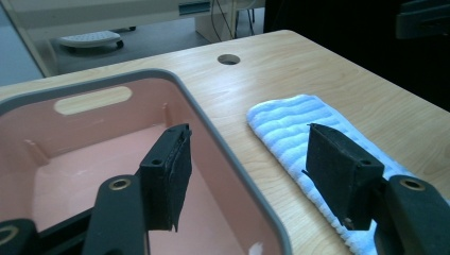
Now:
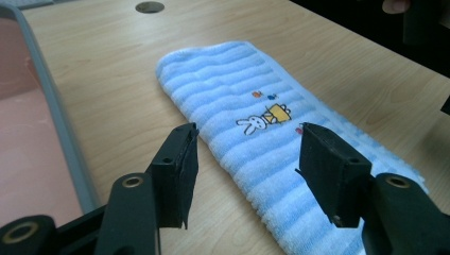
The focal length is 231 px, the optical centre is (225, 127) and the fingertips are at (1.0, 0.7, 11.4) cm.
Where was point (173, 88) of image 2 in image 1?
[264, 132]
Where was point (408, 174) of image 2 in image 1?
out of view
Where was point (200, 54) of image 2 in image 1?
[280, 105]
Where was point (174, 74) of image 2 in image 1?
[263, 121]
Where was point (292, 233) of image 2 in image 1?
out of view
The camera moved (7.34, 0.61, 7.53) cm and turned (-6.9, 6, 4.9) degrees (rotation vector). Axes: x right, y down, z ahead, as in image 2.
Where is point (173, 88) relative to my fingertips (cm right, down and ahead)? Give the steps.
In image 1: (264, 132)
Lens distortion: small
Without the rotation = (264, 132) rotated by (6.9, -6, -4.9) degrees = (239, 102)
Parallax in x = 239 - 173 = 66 px
Pixels from centre = 239 - 225 = 14 px
Depth = (focal length * move right - pixels from centre * move ahead) / parallax = (231 * 7.34 - 14 * 7.53) / 66 = (1695.54 - 105.42) / 66 = 1590.12 / 66 = 24.1 cm
Right of the camera = (x - centre x) * depth / focal length = (173 - 225) * 24.1 / 231 = -5.4 cm
Down from the camera = (y - centre y) * depth / focal length = (88 - 127) * 24.1 / 231 = -4.1 cm
From the fingertips = (right, down, depth) - fingertips = (-5.4, -4.1, 24.1) - (1.0, 0.7, 11.4) = (-6.4, -4.8, 12.7) cm
Between the fingers? no
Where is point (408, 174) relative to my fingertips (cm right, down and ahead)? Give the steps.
In image 1: out of view, so can't triangulate
Depth by eye ≈ 19.4 cm
Right of the camera = (x - centre x) * depth / focal length = (408 - 225) * 19.4 / 231 = 15.4 cm
Down from the camera = (y - centre y) * depth / focal length = (174 - 127) * 19.4 / 231 = 3.9 cm
From the fingertips = (right, down, depth) - fingertips = (15.4, 3.9, 19.4) - (1.0, 0.7, 11.4) = (14.4, 3.2, 8.0) cm
Between the fingers? no
